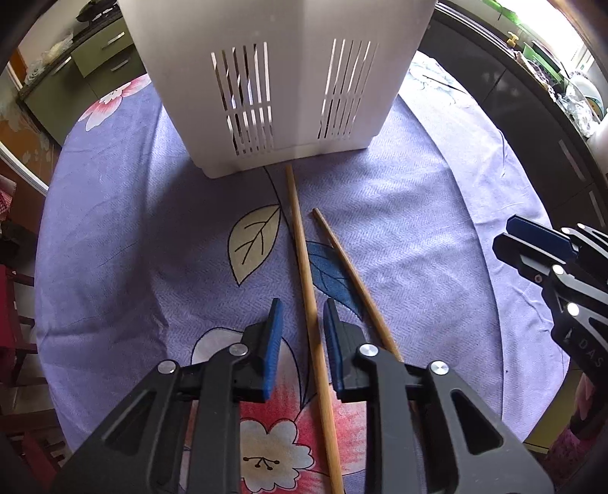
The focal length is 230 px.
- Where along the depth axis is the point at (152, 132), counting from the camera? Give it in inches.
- Estimated at 6.6 in.
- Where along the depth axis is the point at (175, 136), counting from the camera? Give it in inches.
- Estimated at 6.6 in.
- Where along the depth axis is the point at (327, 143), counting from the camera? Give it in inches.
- Estimated at 5.9 in.
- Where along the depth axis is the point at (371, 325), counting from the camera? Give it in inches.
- Estimated at 5.1 in.
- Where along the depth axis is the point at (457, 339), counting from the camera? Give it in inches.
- Estimated at 5.1 in.
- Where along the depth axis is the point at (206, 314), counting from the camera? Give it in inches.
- Estimated at 5.1 in.
